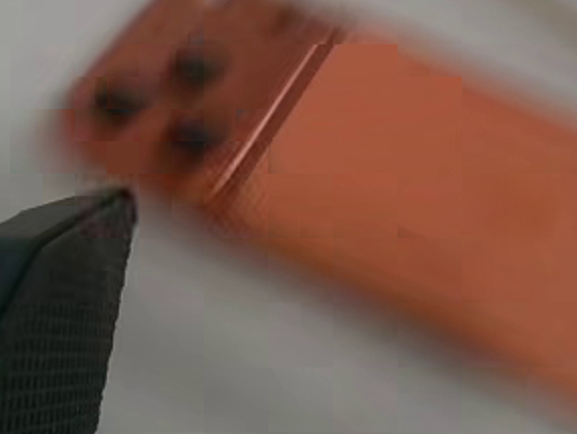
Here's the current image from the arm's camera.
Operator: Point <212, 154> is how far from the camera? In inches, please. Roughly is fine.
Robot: 7 in.
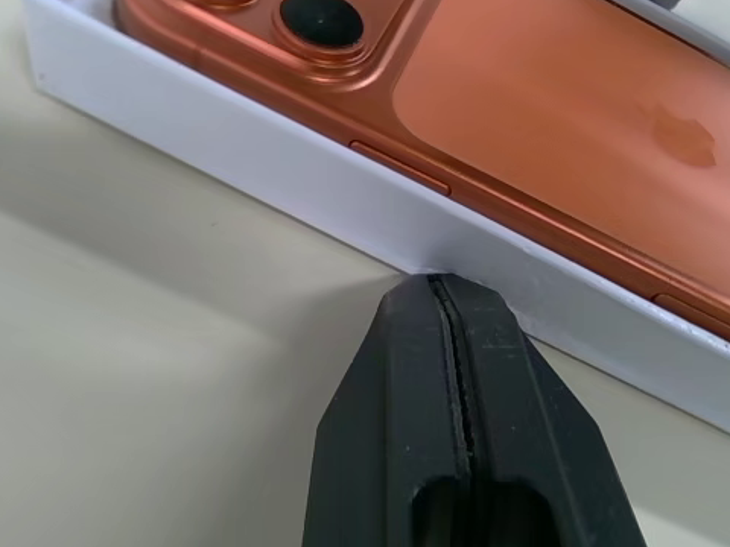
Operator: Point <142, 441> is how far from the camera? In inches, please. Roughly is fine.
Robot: 3 in.
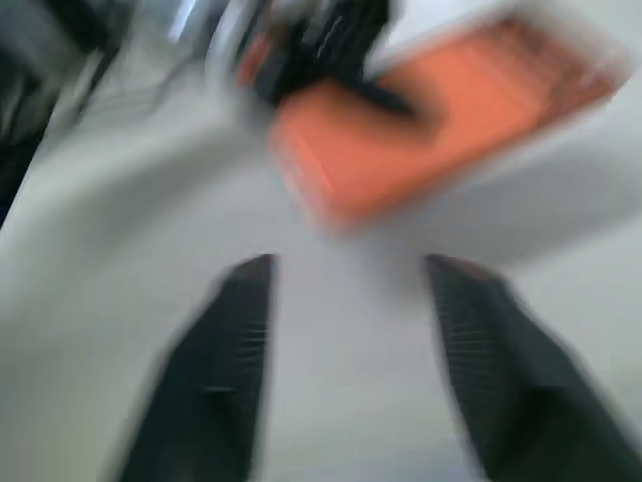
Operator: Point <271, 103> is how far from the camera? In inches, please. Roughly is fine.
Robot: 8 in.
